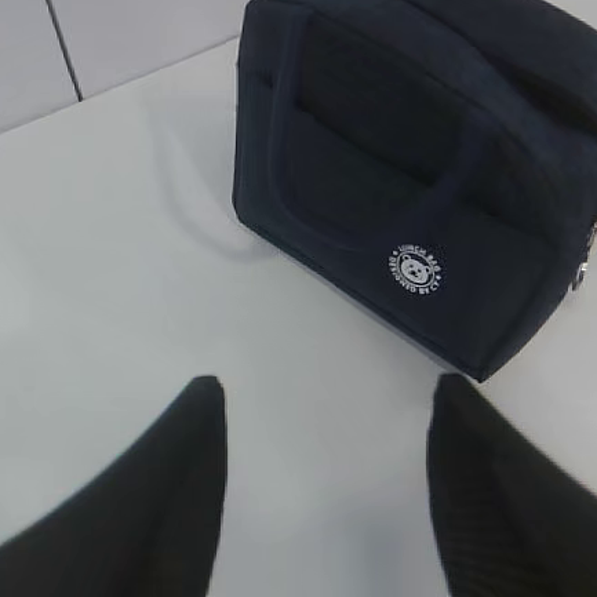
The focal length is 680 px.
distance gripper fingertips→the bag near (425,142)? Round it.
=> around 24 cm
